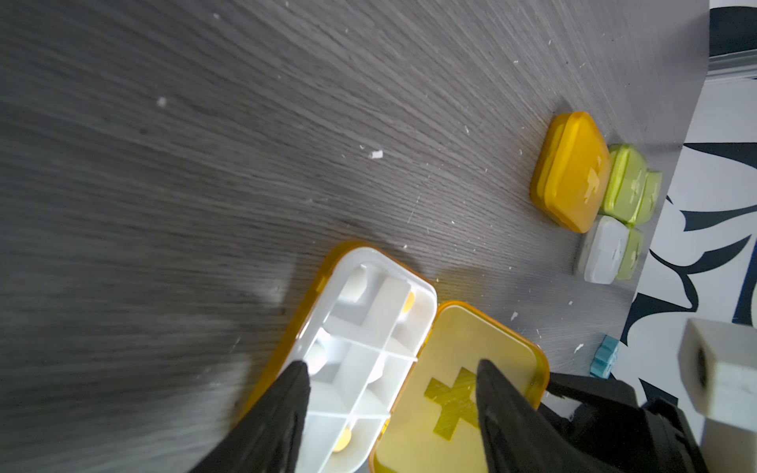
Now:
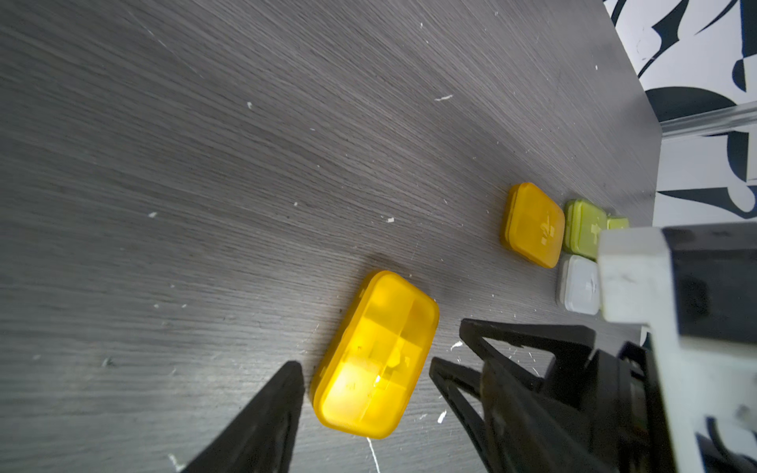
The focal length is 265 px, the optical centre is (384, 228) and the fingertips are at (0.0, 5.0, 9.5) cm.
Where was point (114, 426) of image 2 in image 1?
out of view
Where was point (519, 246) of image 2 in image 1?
[557, 206]
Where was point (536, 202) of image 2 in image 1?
[586, 144]
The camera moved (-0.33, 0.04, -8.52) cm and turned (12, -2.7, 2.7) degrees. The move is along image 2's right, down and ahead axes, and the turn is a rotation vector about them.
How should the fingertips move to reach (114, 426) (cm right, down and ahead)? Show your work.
In image 1: out of view, so can't triangulate
Depth by eye ≈ 12.0 cm
Right of the camera ≈ -12.3 cm
Down from the camera ≈ 8.4 cm
Offset = (right, down, depth) - fingertips = (-12.3, 8.4, 12.0) - (0.0, 5.0, 9.5) = (-12.3, 3.4, 2.5) cm
Between the fingers? no
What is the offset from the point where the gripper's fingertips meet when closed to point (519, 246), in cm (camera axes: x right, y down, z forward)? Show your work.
In image 1: (557, 206)
Lens distortion: small
With the camera's turn undone = (557, 206) rotated by (-12, 2.7, -2.7) degrees = (576, 253)
Parallax in x = 576 - 519 = 57 px
Pixels from centre = 576 - 384 = 192 px
Depth = (focal length × move right - pixels from centre × move ahead) / parallax = (265 × (-0.33) - 192 × (-8.52)) / 57 = (-87.45 - (-1635.84)) / 57 = 1548.39 / 57 = 27.2 cm
Right of the camera ≈ 13.9 cm
Down from the camera ≈ 1.7 cm
Offset = (right, down, depth) - fingertips = (13.9, 1.7, 27.2) - (0.0, 5.0, 9.5) = (13.9, -3.3, 17.7) cm
Between the fingers? no
